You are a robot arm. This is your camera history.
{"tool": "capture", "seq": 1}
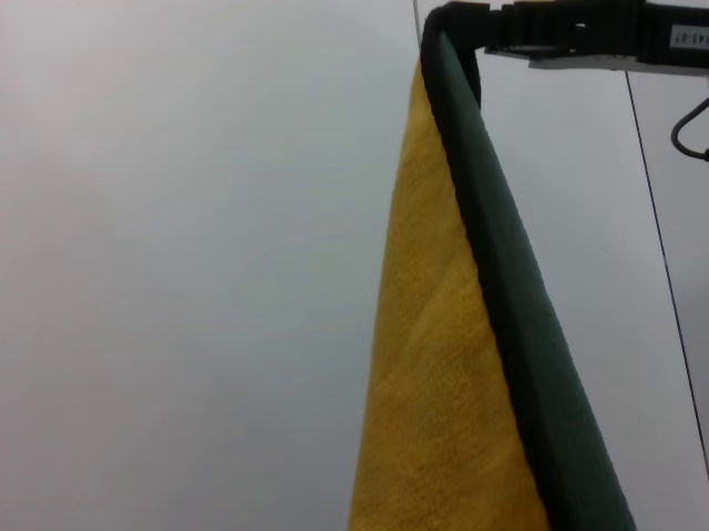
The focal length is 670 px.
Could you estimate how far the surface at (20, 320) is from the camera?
Looks like 449 mm.
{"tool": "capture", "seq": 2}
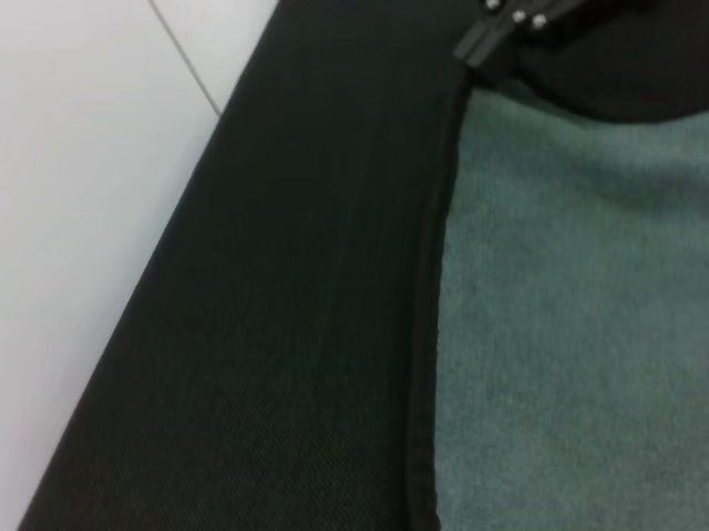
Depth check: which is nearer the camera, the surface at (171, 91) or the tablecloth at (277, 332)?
Pretty sure it's the tablecloth at (277, 332).
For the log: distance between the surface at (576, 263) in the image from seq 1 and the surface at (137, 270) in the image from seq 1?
Around 462 mm.
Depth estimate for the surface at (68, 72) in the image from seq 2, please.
385 mm.
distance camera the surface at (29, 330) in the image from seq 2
The camera is 362 mm from the surface at (29, 330) in the image from seq 2.
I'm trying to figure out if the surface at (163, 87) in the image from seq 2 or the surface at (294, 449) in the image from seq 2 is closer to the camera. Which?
That would be the surface at (294, 449) in the image from seq 2.
